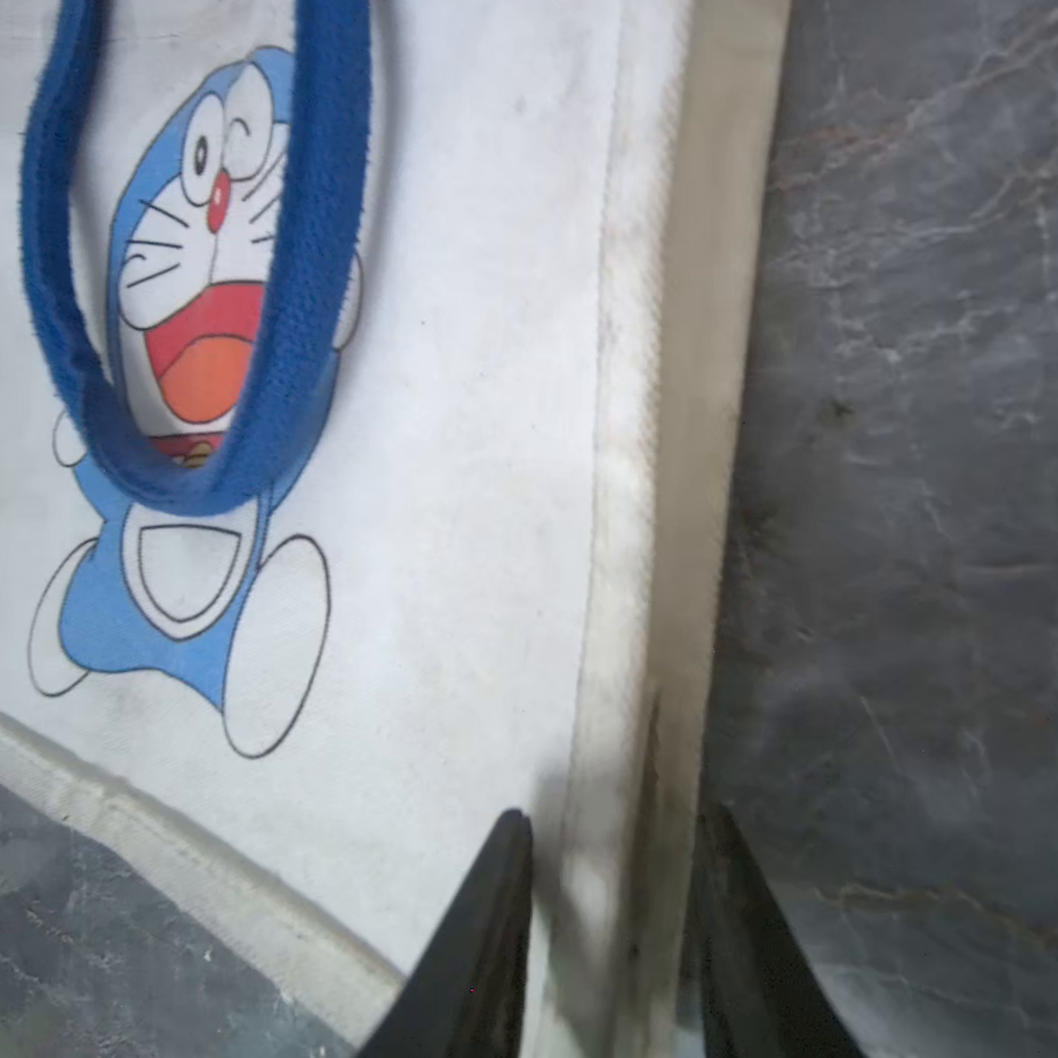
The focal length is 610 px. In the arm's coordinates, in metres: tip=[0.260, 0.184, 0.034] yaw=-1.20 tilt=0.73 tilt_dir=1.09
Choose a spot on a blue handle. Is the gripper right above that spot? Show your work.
Blue handle: at (294, 363)
Spot straight below the gripper: (608, 850)
Gap right in the image ≈ -0.057 m
Gap up in the image ≈ 0.076 m
Image right, in the arm's axes = (cos(yaw), sin(yaw)) = (cos(-1.20), sin(-1.20)) = (0.362, -0.932)
Image up, in the arm's axes = (-sin(yaw), cos(yaw)) = (0.932, 0.362)
Move = gap right · image right + gap up · image up = -0.057 · (0.362, -0.932) + 0.076 · (0.932, 0.362) = (0.050, 0.081) m
Goal = tip + move = (0.260, 0.184) + (0.050, 0.081) = (0.310, 0.265) m
Length of the move = √(0.050² + 0.081²) = 0.095 m
Lined up (within 0.02 m)? 0.095 ≥ 0.02, so no
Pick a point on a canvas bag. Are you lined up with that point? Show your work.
Canvas bag: at (449, 606)
Spot straight below the gripper: (608, 850)
Gap right in the image ≈ -0.034 m
Gap up in the image ≈ 0.035 m
Image right, in the arm's axes = (cos(yaw), sin(yaw)) = (cos(-1.20), sin(-1.20)) = (0.362, -0.932)
Image up, in the arm's axes = (-sin(yaw), cos(yaw)) = (0.932, 0.362)
Move = gap right · image right + gap up · image up = -0.034 · (0.362, -0.932) + 0.035 · (0.932, 0.362) = (0.020, 0.044) m
Goal = tip + move = (0.260, 0.184) + (0.020, 0.044) = (0.280, 0.228) m
Length of the move = √(0.020² + 0.044²) = 0.048 m
Lined up (within 0.02 m)? 0.048 ≥ 0.02, so no
